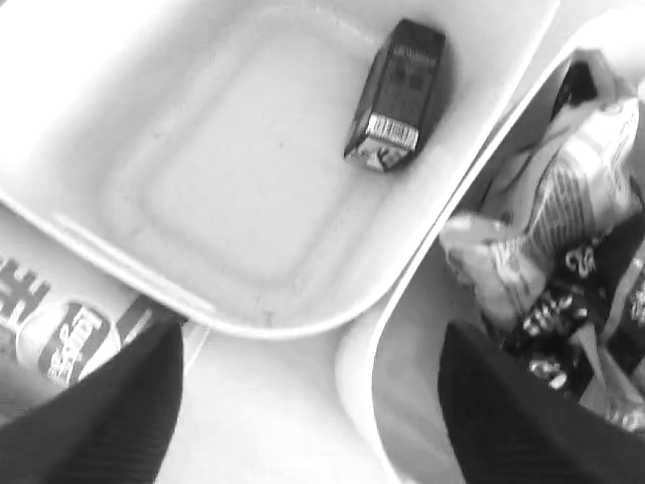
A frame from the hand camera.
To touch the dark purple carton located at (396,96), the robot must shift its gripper 0.048 m to the right, 0.037 m up and 0.203 m forward.
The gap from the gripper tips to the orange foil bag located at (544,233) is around 0.147 m.
